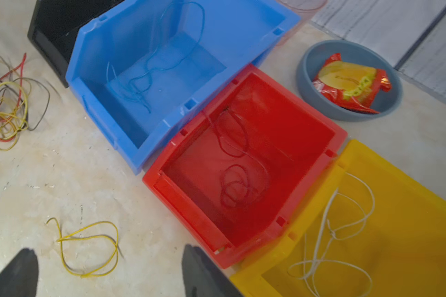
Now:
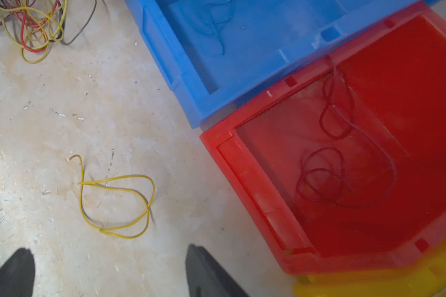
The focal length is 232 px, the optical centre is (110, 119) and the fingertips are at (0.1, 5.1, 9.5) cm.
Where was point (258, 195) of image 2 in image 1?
[189, 215]
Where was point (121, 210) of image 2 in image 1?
[96, 254]
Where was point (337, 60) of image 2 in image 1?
[209, 111]
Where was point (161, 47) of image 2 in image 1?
[100, 121]
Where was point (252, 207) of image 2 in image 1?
[188, 225]
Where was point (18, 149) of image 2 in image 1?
[3, 225]
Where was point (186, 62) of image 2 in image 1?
[118, 130]
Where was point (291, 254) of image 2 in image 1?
[219, 252]
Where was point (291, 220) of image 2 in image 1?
[213, 228]
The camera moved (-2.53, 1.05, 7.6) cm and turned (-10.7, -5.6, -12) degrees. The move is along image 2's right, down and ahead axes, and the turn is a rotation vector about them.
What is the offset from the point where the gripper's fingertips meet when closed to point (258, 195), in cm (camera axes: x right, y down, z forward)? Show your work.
In image 1: (189, 215)
Lens distortion: small
Without the rotation = (189, 215) rotated by (10.7, 5.6, 12) degrees = (192, 186)
Parallax in x = 192 - 258 = -66 px
Pixels from centre = 192 - 110 = 82 px
Depth = (focal length * move right - pixels from centre * move ahead) / parallax = (232 * (-2.53) - 82 * 7.6) / (-66) = (-586.96 - 623.2) / (-66) = -1210.16 / (-66) = 18.3 cm
Right of the camera: about 11.7 cm
Down from the camera: about 5.6 cm
From the fingertips = (right, down, depth) - fingertips = (11.7, 5.6, 18.3) - (0.1, 5.1, 9.5) = (11.6, 0.5, 8.8) cm
Between the fingers? no
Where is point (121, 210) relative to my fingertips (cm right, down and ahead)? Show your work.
In image 1: (96, 254)
Lens distortion: small
Without the rotation = (96, 254) rotated by (10.7, 5.6, 12) degrees = (98, 198)
Parallax in x = 98 - 121 = -23 px
Pixels from centre = 98 - 110 = -12 px
Depth = (focal length * move right - pixels from centre * move ahead) / parallax = (232 * (-2.53) - (-12) * 7.6) / (-23) = (-586.96 - (-91.2)) / (-23) = -495.76 / (-23) = 21.6 cm
Right of the camera: about 1.0 cm
Down from the camera: about 7.9 cm
From the fingertips = (right, down, depth) - fingertips = (1.0, 7.9, 21.6) - (0.1, 5.1, 9.5) = (0.9, 2.8, 12.1) cm
Between the fingers? no
